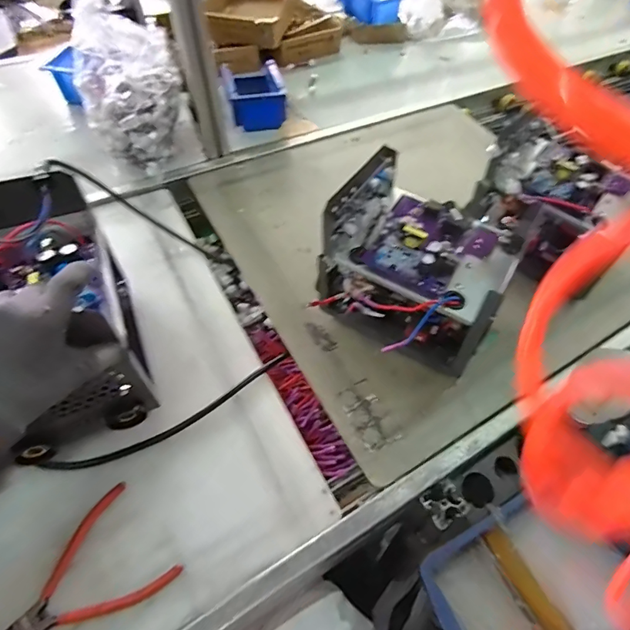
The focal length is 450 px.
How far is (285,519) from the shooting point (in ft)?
1.607

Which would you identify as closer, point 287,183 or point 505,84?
point 287,183

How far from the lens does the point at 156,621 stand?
0.441 m

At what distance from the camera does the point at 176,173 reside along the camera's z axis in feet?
2.642

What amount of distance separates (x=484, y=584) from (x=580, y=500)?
0.147 meters

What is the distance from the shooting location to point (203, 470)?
518mm

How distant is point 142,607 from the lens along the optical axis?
44.7 cm

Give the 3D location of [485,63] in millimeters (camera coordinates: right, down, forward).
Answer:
(431, -636, 1045)

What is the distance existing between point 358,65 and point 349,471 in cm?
95.3

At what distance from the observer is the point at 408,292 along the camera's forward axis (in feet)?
1.591

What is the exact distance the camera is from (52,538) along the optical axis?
1.598 feet

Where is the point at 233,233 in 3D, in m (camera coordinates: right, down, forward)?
(-0.131, -0.136, 0.752)

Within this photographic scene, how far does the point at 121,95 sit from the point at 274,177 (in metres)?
0.264

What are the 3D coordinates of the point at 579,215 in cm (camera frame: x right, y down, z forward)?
(35.3, -13.2, 54.7)

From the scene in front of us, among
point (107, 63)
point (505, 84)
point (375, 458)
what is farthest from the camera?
point (505, 84)

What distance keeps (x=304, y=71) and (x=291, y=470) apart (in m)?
0.877

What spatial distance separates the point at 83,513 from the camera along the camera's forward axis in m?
0.497

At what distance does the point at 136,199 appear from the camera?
0.766m

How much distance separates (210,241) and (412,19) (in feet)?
2.705

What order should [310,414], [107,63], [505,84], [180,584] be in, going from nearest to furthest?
[180,584] → [310,414] → [107,63] → [505,84]

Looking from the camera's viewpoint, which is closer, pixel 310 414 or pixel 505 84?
pixel 310 414

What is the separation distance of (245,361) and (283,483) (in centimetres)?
18.9
